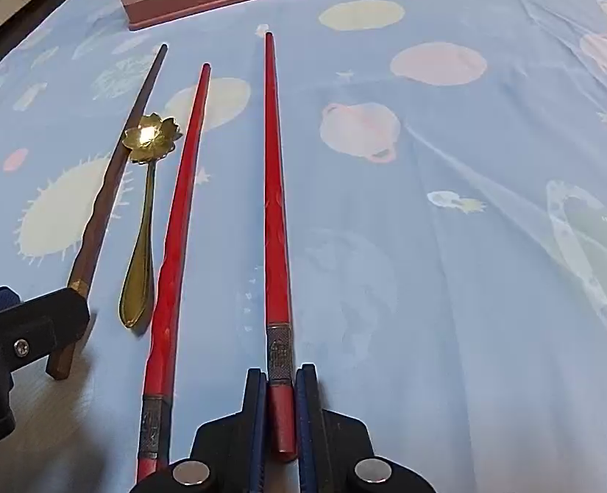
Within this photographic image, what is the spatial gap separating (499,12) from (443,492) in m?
0.268

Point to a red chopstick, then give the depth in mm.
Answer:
(273, 188), 172 mm

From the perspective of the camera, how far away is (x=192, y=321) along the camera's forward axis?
143mm

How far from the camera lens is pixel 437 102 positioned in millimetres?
190

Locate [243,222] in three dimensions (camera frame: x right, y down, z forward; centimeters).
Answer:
(-2.2, -0.9, 16.7)

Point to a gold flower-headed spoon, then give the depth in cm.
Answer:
(145, 218), 17.9 cm

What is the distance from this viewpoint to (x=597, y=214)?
138mm

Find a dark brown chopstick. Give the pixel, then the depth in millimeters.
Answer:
(110, 187), 196 millimeters

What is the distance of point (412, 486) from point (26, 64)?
1.548 ft

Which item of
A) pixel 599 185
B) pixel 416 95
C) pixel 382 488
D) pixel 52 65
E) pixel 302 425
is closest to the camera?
pixel 382 488

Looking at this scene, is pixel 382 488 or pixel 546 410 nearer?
pixel 382 488

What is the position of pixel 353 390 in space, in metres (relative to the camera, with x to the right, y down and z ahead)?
(0.014, 0.039, 0.119)

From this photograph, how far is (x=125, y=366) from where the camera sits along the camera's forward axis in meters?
0.137

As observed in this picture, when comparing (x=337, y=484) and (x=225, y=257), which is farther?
(x=225, y=257)

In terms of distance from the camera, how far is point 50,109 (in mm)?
275

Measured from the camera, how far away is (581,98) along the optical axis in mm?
178

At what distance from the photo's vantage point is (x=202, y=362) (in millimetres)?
133

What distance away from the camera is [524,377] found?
0.111 metres

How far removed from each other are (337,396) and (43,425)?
9.9 centimetres

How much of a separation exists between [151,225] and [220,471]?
4.76 inches
